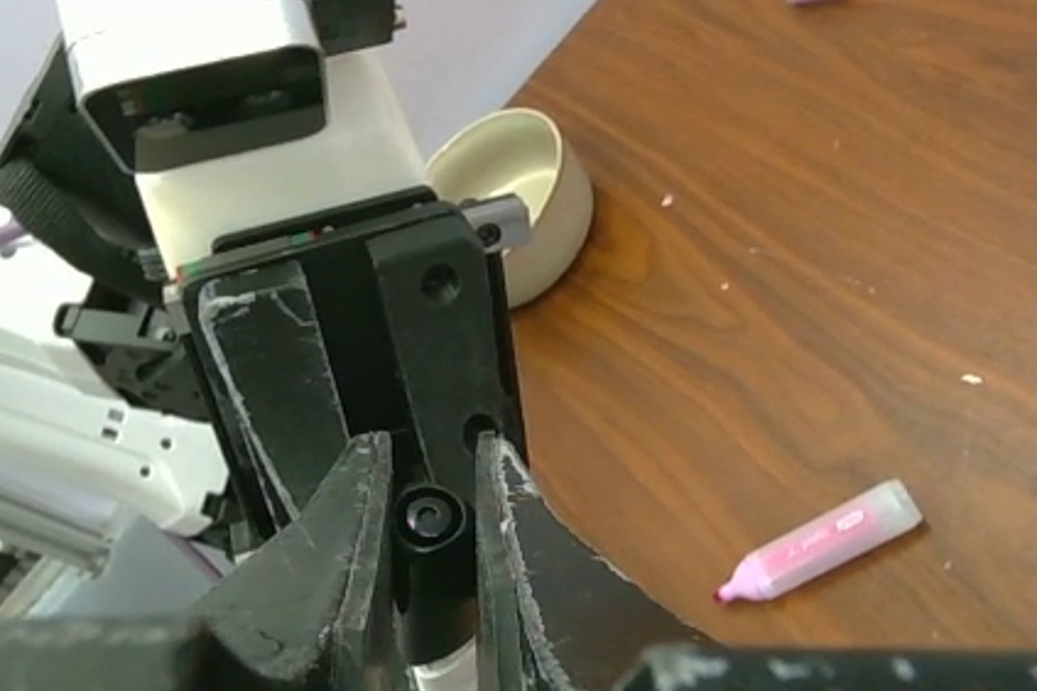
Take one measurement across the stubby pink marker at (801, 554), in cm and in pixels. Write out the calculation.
Real size: about 9.9 cm
Endpoints: (716, 597), (911, 499)
Size in the image = sqrt((911 - 716)^2 + (597 - 499)^2) = 218 px
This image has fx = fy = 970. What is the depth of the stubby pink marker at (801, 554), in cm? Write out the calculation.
Distance from the camera = focal length * real size / size in the image = 970 * 9.9 / 218 = 44.1 cm
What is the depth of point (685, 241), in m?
0.593
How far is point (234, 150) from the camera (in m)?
0.191
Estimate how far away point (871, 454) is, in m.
0.453
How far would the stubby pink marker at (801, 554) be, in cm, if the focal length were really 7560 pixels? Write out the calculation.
Distance from the camera = focal length * real size / size in the image = 7560 * 9.9 / 218 = 343.3 cm
